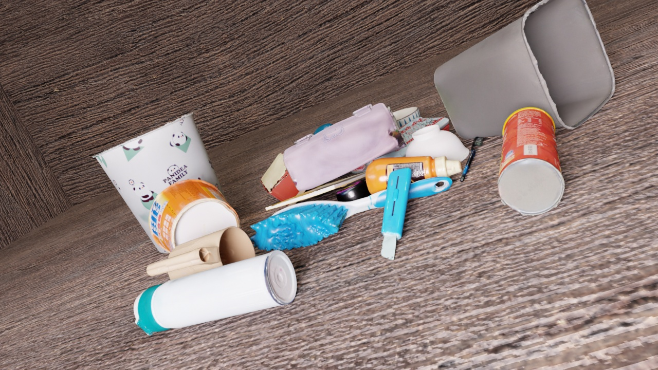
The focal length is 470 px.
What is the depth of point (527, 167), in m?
0.570
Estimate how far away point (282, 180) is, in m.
0.976
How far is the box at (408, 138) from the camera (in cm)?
95.4
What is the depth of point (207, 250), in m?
0.646
